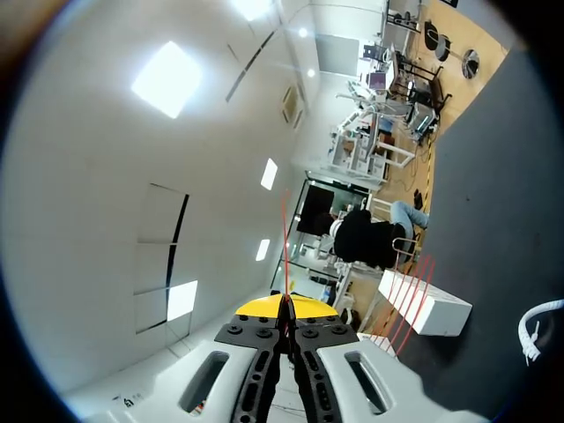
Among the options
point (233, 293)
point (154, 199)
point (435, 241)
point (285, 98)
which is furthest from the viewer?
point (233, 293)

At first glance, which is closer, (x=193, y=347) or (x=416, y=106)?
(x=416, y=106)

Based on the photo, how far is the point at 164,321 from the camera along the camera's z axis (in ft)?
6.07

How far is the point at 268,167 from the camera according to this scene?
12.335 feet

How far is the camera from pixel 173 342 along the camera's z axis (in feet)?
6.73

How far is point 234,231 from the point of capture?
10.793 feet

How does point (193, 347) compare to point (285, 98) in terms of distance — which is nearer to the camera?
point (193, 347)

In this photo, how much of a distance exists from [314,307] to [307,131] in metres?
5.43

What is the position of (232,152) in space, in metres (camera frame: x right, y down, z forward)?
(-0.788, -0.901, 2.491)

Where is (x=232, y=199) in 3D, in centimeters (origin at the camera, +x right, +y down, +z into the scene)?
(-88.2, -25.7, 289.9)

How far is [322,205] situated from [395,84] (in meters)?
1.79

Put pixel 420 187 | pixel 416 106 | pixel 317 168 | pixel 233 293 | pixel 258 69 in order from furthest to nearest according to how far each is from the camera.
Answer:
pixel 317 168, pixel 233 293, pixel 258 69, pixel 420 187, pixel 416 106

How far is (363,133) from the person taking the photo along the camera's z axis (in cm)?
427.0

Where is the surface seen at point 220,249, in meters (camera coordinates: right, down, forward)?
(-1.126, 0.582, 2.988)

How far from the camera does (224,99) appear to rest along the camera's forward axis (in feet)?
6.20

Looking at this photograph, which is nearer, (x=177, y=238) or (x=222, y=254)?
(x=177, y=238)

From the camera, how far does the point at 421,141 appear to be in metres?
2.11

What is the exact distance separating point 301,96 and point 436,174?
182.47 inches

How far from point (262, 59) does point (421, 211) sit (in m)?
3.16

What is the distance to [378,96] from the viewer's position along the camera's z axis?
83.46 inches

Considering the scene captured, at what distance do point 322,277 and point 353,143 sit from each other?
3840 mm

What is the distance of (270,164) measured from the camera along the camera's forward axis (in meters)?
3.84

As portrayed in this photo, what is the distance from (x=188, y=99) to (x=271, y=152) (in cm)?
241.5
